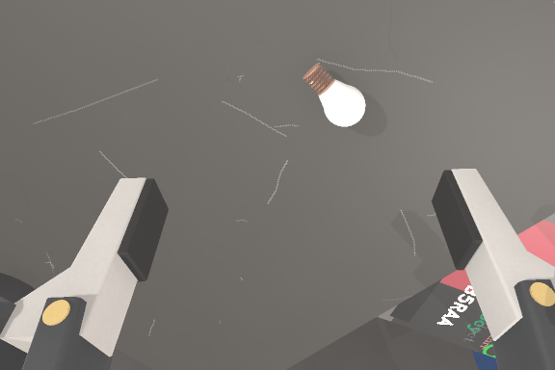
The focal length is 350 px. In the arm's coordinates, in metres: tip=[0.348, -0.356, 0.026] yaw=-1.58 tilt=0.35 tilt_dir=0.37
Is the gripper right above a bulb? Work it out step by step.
Bulb: pixel (336, 97)
Spot straight below the gripper: (320, 97)
Offset right in the picture ~ 0.008 m
Offset up in the picture ~ 0.001 m
Picture right, in the arm's axes = (cos(yaw), sin(yaw)) = (cos(-1.58), sin(-1.58)) = (-0.009, -1.000)
Picture up, in the arm's axes = (-sin(yaw), cos(yaw)) = (1.000, -0.009)
Move = offset right * picture right + offset up * picture up = 0.008 * (-0.009, -1.000) + 0.001 * (1.000, -0.009) = (0.001, -0.008) m
Target = tip + move = (0.348, -0.356) + (0.001, -0.008) = (0.349, -0.364) m
Distance to move = sqrt(0.001**2 + (-0.008)**2) = 0.008 m
Lined up (within 0.02 m)? 0.008 < 0.02, so yes
